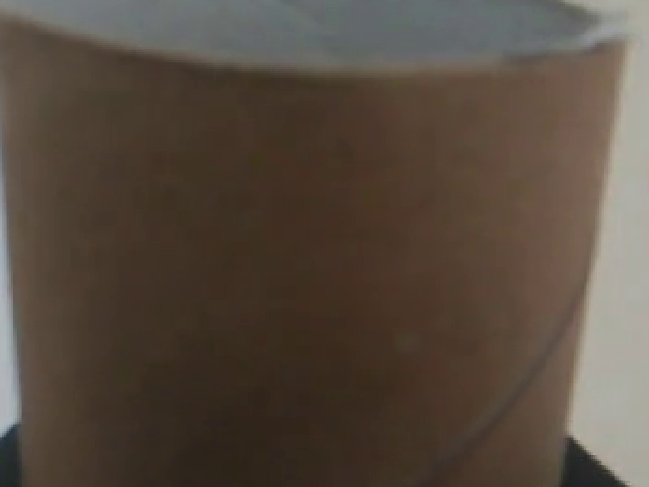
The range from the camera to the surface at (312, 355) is 0.066 m.
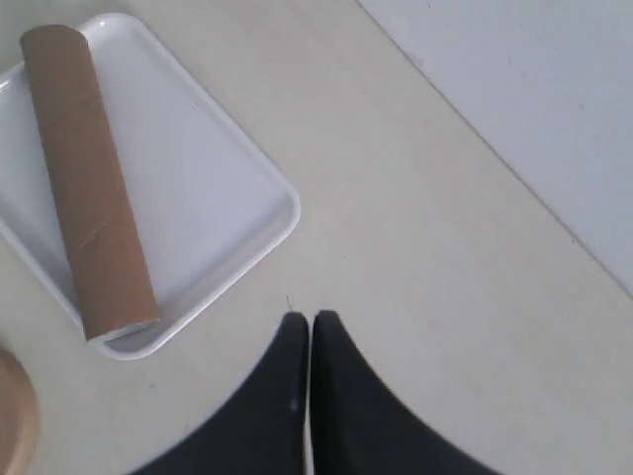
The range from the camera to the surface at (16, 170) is 0.403 m.
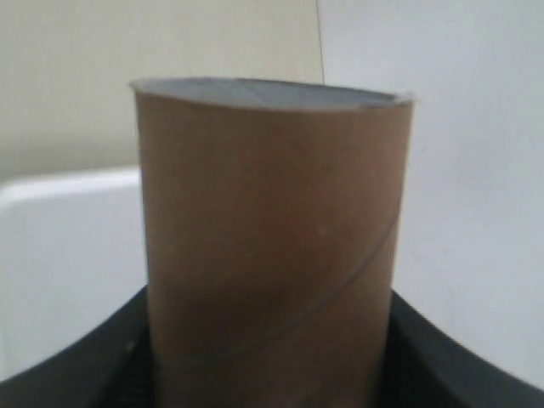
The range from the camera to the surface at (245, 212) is 0.061 m.
